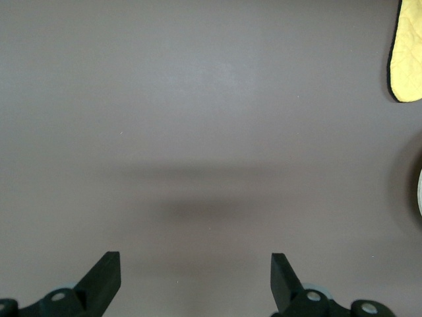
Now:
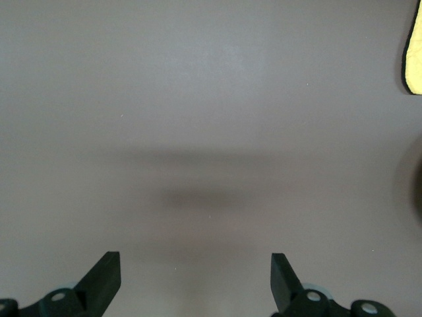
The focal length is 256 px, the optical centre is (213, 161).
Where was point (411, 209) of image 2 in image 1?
[407, 214]
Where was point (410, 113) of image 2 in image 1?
[399, 120]
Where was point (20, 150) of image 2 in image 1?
[25, 169]
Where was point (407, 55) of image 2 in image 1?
[391, 66]
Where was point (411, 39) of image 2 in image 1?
[393, 51]
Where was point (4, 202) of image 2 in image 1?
[9, 220]
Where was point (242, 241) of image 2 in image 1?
[243, 251]
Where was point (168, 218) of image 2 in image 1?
[169, 231]
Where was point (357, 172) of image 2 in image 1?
[351, 179]
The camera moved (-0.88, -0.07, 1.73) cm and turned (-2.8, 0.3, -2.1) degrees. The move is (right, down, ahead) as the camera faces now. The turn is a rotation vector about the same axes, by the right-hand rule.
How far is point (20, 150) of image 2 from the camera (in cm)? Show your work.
Same point in image 1: (25, 169)
Lens distortion: small
Without the rotation = (25, 169) rotated by (2.8, -0.3, 2.1) degrees = (23, 150)
Parallax in x = 23 - 20 = 3 px, too small to triangulate
Depth by eye: about 51.4 cm
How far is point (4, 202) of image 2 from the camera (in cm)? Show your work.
Same point in image 1: (9, 220)
Lens distortion: small
Without the rotation = (9, 220) rotated by (2.8, -0.3, 2.1) degrees = (7, 200)
Parallax in x = 7 - 4 = 3 px, too small to triangulate
Depth by eye: about 53.7 cm
